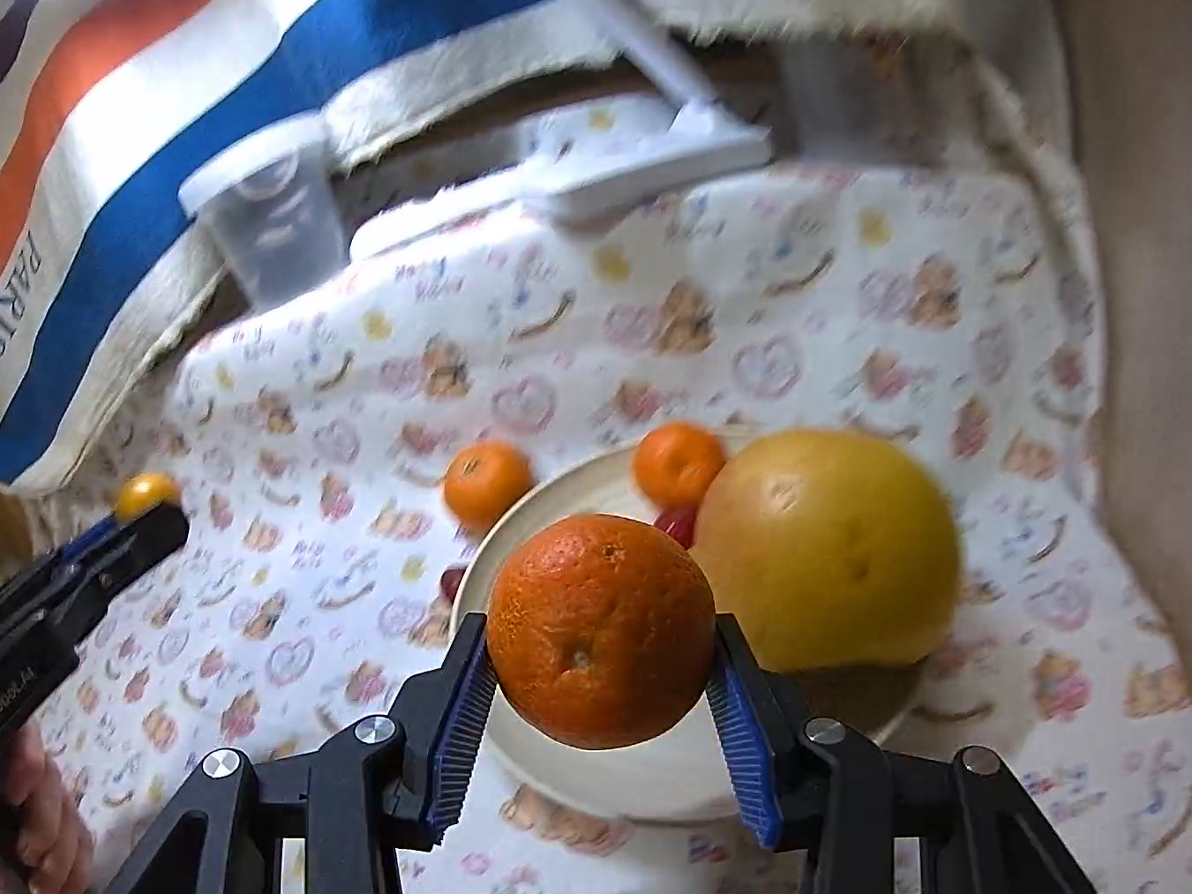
1. If someone said the deep orange mandarin near (601, 628) is farther from the camera than the small mandarin near (676, 465), would they be wrong or right?
wrong
2. Ranked by vertical place in the image, with rank 1 nearest the top edge, which of the deep orange mandarin near (601, 628) or the small mandarin near (676, 465) has the lower-numbered rank?
the small mandarin
3. If the image were displayed upside down on a monitor, which of the small mandarin near (676, 465) or the deep orange mandarin near (601, 628) would a viewer see further up the screen?
the deep orange mandarin
